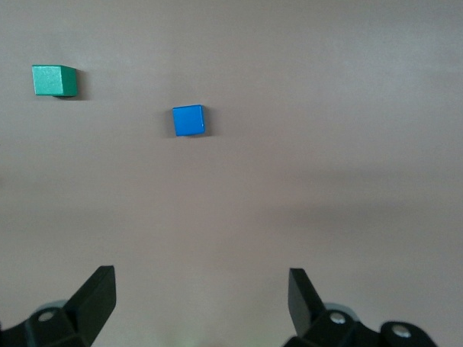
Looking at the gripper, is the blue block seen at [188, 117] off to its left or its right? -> left
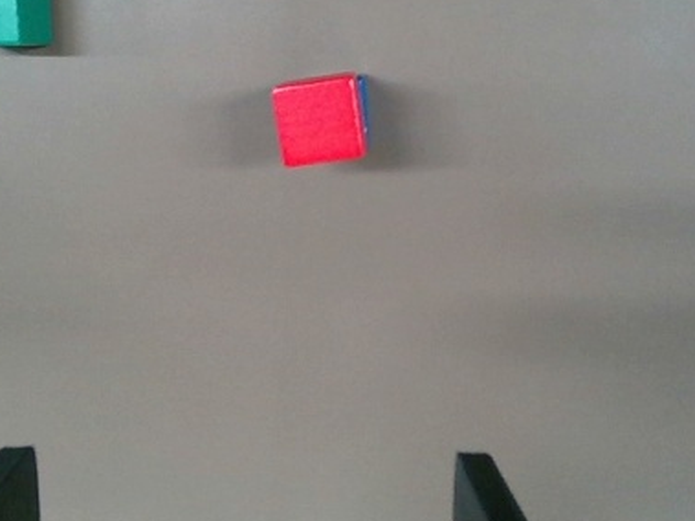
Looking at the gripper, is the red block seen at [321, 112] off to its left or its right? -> right
